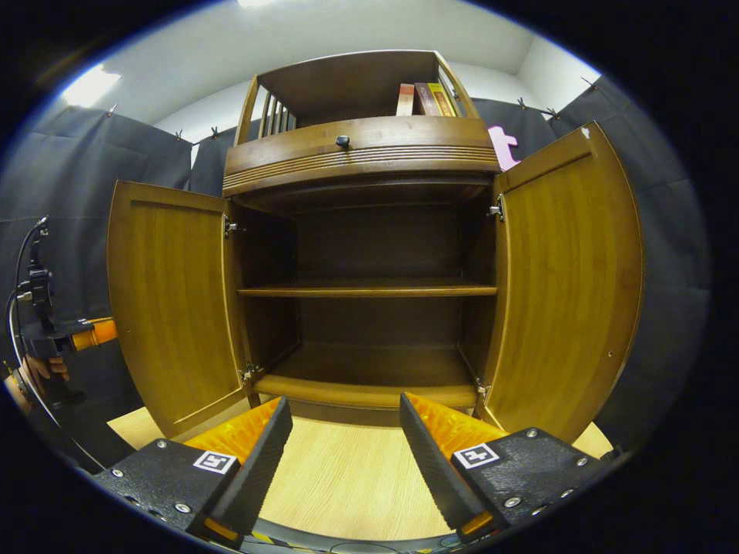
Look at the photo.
Which object lies further away from the lens, the spot at (470, 119) or the spot at (144, 346)?
The spot at (470, 119)
How far is the spot at (356, 442) located from the brown shoe cabinet at (364, 158) (inches)? No need to be exact.
27 inches
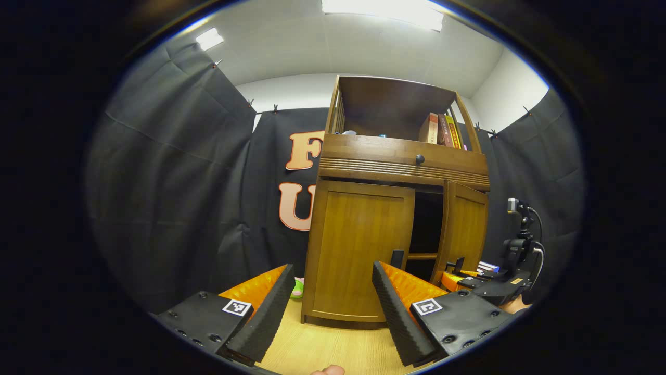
Which object lies further away from the lens, the spot at (331, 135) or the spot at (292, 255)?
The spot at (292, 255)
How far is the shoe cabinet at (395, 156) located from the spot at (331, 135) (inches)? No need to be exact.
8 inches
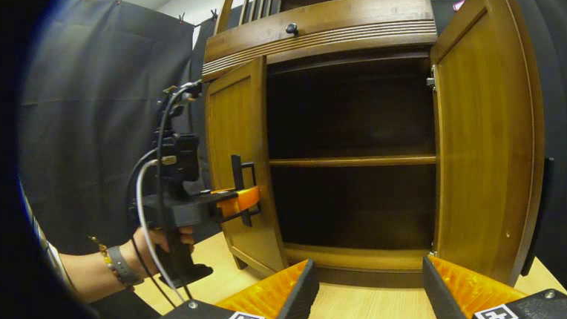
Which object lies further away from the lens, the round knob at (291, 29) or the spot at (192, 32)?
The spot at (192, 32)
How far is the wooden shoe cabinet at (329, 36) located from the round knob at (291, 29) (inches)? No need to be exact.
3 inches
